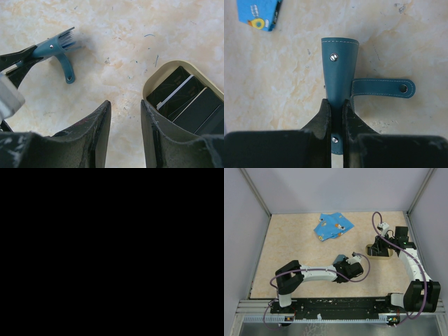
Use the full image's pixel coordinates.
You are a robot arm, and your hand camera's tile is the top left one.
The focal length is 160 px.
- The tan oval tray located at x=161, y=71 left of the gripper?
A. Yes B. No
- B
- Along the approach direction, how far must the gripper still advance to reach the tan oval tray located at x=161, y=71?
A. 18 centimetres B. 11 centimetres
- B
